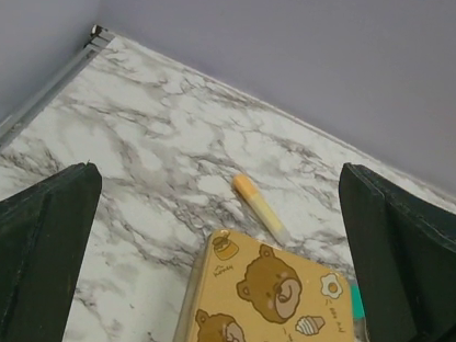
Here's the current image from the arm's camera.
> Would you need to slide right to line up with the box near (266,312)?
Yes.
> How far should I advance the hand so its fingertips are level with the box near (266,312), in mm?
50 mm.
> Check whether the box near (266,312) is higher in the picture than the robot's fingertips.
No.
